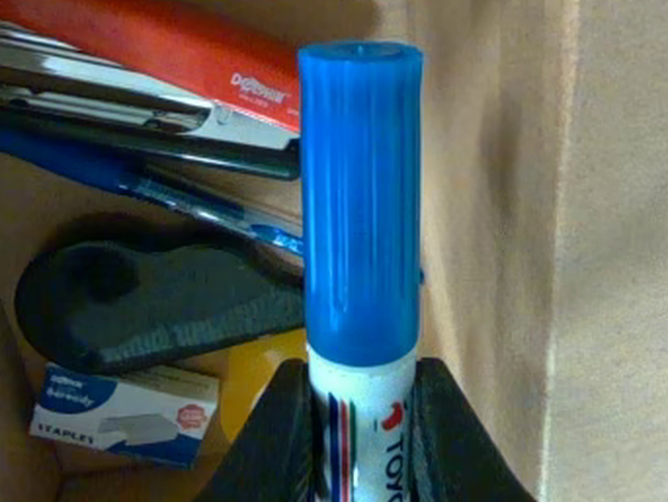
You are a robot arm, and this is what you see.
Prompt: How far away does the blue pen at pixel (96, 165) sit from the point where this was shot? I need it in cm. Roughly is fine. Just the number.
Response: 17

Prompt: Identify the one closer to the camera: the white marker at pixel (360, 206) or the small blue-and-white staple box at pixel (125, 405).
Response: white marker

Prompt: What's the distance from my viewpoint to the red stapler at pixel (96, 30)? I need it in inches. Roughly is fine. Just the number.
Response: 6

